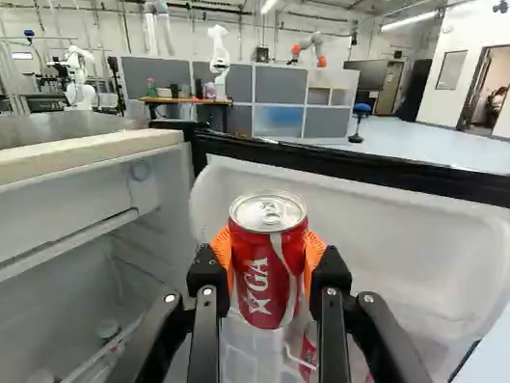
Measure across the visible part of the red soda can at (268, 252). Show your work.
True size ≈ 11.1 cm
Edge pixels: (268, 191), (268, 328)
Size in pixels = 328 - 191 = 137 px
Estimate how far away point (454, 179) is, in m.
0.25
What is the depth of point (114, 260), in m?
0.66
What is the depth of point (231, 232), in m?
0.17
